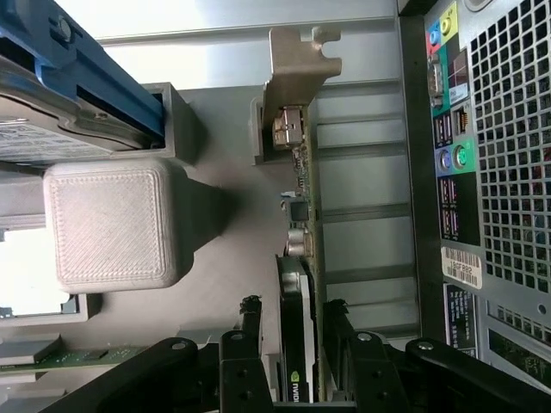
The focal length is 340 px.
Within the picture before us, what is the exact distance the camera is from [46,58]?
0.078m

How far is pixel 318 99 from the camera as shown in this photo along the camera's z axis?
0.217m

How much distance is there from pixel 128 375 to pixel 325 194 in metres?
0.161

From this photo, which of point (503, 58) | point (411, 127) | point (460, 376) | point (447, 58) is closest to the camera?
point (460, 376)

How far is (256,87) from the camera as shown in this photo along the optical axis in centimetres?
21.1

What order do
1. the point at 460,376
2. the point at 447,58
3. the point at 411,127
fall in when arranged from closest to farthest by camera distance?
the point at 460,376 < the point at 447,58 < the point at 411,127

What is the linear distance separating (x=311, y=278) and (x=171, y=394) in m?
0.068

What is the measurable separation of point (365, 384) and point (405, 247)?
0.506 ft

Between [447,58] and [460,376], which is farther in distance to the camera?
[447,58]

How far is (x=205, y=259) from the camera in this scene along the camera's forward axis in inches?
8.37

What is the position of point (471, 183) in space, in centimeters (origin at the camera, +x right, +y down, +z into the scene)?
(9.9, -1.4, 16.8)

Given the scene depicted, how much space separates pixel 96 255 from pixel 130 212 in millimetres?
12

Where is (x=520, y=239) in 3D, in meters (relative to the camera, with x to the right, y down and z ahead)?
(0.102, 0.012, 0.139)

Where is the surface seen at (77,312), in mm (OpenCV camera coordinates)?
(-116, 60, 198)

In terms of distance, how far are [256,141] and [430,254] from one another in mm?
124

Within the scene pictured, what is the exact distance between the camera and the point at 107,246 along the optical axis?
70 mm

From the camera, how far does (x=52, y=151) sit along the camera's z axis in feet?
0.524

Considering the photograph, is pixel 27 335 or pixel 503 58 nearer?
pixel 503 58

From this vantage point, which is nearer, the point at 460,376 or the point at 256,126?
the point at 460,376

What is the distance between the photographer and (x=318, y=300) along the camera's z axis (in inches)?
5.47

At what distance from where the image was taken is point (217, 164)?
0.211 meters

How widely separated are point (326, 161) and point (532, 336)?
0.141 meters

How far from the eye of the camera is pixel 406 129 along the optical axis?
20.1cm
